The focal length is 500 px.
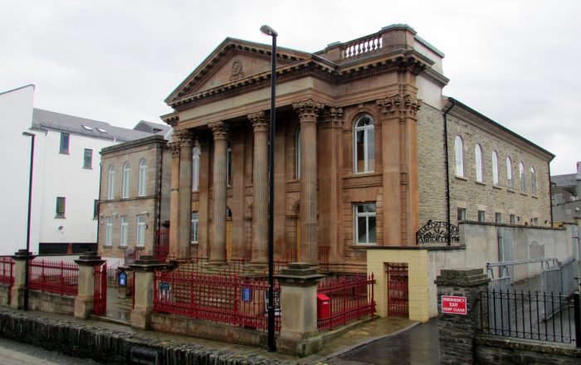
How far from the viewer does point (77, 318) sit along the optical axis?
18797 millimetres

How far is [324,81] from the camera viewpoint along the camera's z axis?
22.9 m

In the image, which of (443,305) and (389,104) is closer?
(443,305)

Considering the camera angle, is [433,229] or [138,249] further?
[138,249]

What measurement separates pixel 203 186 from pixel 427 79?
546 inches

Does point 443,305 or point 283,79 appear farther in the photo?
point 283,79

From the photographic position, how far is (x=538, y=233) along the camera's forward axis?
904 inches

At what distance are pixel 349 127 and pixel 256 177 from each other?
497 cm

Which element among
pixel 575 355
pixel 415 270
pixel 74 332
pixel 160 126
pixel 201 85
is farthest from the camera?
pixel 160 126

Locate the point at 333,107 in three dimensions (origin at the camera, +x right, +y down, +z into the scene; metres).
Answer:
(1.97, -3.46, 23.08)

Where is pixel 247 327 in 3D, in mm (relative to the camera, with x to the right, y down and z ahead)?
(-1177, 3987, 13805)

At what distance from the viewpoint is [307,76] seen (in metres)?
22.3

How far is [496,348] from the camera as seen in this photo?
9.32m

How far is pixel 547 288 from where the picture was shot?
1421cm

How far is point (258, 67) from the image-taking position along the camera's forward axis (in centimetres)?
2472

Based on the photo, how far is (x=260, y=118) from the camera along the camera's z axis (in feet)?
79.0

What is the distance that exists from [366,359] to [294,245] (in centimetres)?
1272

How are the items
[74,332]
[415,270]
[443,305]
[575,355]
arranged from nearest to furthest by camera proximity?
1. [575,355]
2. [443,305]
3. [74,332]
4. [415,270]

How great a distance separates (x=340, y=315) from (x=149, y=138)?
2510cm

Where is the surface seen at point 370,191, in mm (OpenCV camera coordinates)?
(3534, 385, 22125)

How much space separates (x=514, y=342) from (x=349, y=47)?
54.9 feet

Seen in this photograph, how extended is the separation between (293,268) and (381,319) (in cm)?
472

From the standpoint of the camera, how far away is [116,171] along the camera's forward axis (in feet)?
127
